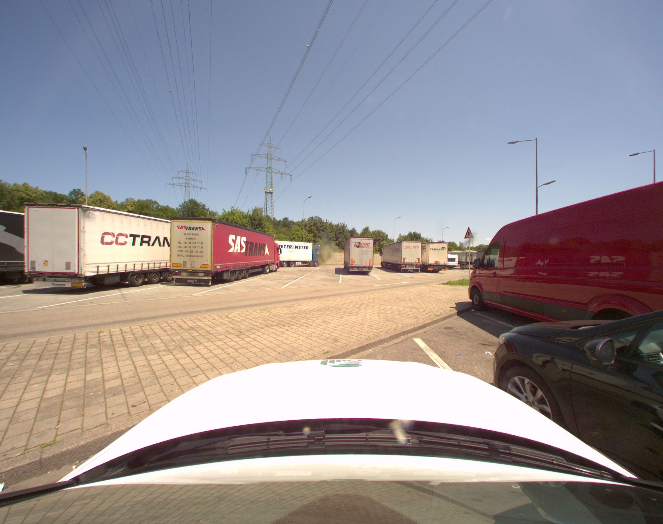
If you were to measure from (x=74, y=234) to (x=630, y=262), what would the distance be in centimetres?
1762

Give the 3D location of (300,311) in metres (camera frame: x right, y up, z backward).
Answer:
(-0.88, -1.37, -7.26)

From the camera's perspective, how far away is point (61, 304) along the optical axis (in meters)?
9.78

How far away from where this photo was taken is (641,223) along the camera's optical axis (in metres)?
3.30

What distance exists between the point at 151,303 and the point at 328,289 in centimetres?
808

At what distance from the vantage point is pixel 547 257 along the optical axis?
4.92 metres

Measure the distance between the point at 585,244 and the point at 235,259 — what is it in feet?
59.5

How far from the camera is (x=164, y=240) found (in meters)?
16.9

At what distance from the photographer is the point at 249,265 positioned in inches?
838

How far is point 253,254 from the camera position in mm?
22124

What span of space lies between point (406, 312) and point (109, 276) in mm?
14631

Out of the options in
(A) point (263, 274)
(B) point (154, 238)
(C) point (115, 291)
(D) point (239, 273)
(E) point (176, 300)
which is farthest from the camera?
(A) point (263, 274)

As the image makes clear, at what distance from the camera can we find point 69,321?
6.87m

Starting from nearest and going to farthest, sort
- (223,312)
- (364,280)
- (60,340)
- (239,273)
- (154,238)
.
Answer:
(60,340) → (223,312) → (154,238) → (239,273) → (364,280)

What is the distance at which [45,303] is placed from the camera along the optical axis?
32.8 ft

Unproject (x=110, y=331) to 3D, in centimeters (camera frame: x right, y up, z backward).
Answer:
(-434, -135, -516)

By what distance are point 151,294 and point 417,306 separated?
39.3 feet

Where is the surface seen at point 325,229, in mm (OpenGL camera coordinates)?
(-1215, 7154, -57750)

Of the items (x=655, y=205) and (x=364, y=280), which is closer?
(x=655, y=205)

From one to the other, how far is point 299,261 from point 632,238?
4094 centimetres

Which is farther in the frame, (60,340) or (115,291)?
(115,291)

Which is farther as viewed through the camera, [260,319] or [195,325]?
[260,319]

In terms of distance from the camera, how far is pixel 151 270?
16.0 metres
